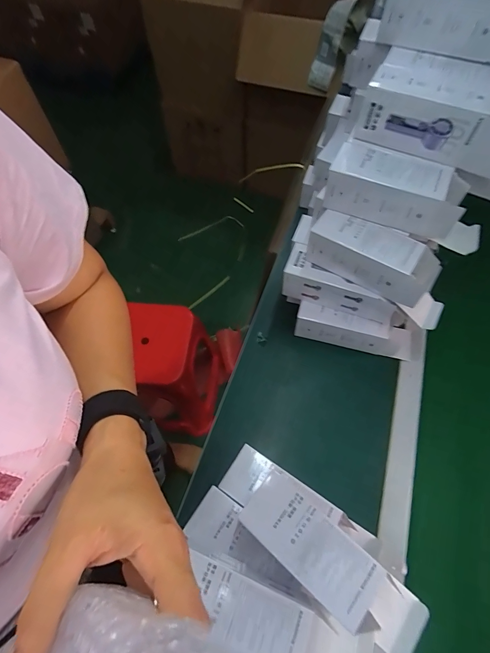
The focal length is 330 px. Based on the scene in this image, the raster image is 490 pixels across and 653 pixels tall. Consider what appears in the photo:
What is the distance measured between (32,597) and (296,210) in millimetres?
862

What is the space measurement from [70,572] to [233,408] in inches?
17.31

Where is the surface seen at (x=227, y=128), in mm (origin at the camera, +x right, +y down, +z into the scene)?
(-90, -1027, 1734)

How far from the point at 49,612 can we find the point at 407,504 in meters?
0.51

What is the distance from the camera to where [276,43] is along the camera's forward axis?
1252 millimetres

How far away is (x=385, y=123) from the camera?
0.48 m

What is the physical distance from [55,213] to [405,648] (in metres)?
0.58

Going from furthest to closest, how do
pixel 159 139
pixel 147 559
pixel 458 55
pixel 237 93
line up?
pixel 159 139, pixel 237 93, pixel 458 55, pixel 147 559

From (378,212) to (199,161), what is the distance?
1.93m

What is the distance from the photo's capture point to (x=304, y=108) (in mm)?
1391

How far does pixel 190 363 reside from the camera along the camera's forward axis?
3.713ft

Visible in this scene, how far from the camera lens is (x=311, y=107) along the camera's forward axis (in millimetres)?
1374

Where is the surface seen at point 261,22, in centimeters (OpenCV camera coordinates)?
(5.9, -105.5, 116.2)

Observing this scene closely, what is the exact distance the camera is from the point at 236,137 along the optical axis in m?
1.75

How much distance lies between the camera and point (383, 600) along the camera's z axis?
399 mm

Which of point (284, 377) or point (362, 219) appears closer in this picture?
point (362, 219)

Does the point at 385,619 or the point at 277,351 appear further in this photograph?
the point at 277,351

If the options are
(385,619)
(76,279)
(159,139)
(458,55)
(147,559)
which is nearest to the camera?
(147,559)

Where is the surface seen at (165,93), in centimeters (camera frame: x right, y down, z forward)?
(-42.0, -124.0, 179.2)

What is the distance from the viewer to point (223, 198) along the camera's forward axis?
251.3cm

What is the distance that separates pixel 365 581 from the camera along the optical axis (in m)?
0.35

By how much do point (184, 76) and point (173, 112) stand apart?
0.26 m

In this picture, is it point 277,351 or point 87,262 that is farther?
point 277,351
